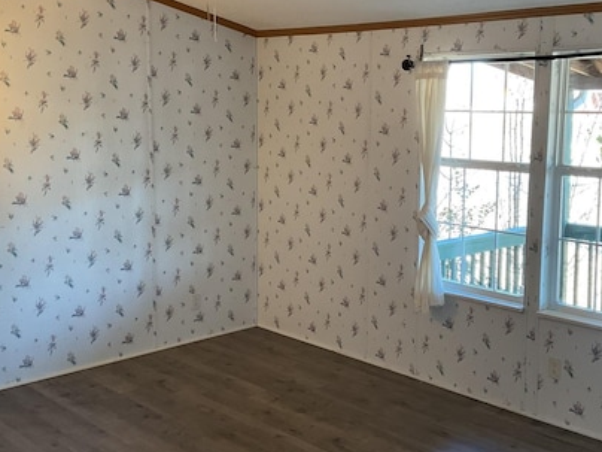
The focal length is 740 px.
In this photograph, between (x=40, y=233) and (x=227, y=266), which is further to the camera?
(x=227, y=266)

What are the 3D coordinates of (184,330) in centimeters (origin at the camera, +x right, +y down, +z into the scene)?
(-86, 77, 565)

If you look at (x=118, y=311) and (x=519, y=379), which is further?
(x=118, y=311)

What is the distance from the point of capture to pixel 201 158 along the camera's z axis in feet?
18.4

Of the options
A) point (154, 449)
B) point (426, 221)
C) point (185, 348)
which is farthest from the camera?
point (185, 348)

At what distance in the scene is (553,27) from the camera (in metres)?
3.92

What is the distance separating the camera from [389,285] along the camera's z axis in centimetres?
500

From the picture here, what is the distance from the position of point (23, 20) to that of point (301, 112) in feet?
6.38

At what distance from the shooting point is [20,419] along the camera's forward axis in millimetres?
4314

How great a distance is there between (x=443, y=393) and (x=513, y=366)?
1.74ft

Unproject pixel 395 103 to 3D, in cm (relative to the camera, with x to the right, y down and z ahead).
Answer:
(62, -80, 480)

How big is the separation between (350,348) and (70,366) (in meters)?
1.88

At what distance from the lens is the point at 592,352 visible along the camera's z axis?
12.8 ft

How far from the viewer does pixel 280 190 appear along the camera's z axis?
5797 mm

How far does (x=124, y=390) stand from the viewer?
15.5ft

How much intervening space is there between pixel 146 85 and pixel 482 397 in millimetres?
3046

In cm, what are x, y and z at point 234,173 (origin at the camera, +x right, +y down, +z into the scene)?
(-51, -41, 583)

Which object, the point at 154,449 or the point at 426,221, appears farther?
the point at 426,221

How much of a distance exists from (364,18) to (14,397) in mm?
3191

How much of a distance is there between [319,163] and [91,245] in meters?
1.66

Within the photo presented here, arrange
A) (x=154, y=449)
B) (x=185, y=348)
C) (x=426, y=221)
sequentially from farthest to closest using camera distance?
(x=185, y=348)
(x=426, y=221)
(x=154, y=449)

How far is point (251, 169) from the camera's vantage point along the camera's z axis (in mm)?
5938

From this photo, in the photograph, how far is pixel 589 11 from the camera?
3.75 metres
